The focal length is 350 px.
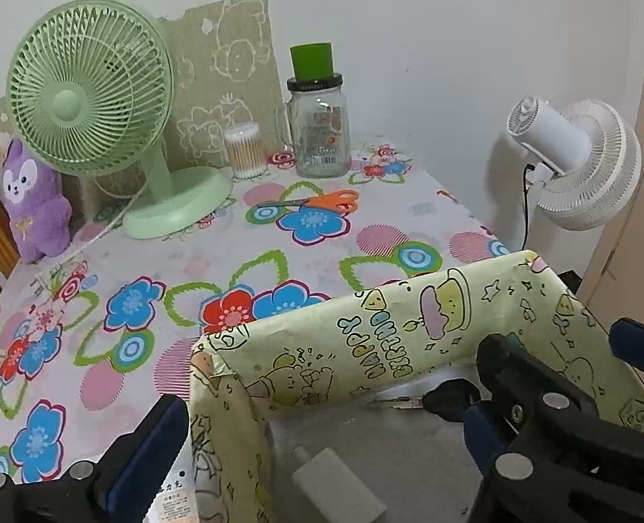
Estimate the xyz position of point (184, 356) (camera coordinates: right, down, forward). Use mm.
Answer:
(-116, 78, 268)

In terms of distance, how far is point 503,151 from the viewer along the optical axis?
2.309ft

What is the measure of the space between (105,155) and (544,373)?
16.21 inches

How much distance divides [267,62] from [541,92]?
612 millimetres

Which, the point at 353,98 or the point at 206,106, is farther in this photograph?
the point at 353,98

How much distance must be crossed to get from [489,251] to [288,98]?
40.2 centimetres

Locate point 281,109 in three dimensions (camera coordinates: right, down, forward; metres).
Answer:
(-0.068, -0.258, 0.542)

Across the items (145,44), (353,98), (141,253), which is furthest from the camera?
(353,98)

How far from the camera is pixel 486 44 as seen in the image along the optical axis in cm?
53.5

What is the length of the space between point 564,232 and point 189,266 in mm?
1160

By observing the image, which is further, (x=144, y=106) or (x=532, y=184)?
(x=532, y=184)

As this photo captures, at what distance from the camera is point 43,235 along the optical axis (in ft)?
1.361

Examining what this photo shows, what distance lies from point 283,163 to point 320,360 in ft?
1.396

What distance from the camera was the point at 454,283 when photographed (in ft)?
0.564

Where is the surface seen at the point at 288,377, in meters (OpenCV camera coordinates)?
(-0.018, 0.062, 0.179)

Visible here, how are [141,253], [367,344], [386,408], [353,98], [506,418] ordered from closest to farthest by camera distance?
[506,418] < [367,344] < [386,408] < [141,253] < [353,98]

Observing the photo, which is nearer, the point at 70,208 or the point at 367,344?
the point at 367,344

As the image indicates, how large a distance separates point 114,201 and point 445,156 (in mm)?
652

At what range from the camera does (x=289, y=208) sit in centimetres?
42.9

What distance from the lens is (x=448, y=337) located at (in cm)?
19.2

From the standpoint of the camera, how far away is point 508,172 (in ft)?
2.435

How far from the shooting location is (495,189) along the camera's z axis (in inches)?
30.13

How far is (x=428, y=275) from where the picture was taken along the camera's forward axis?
0.564 ft
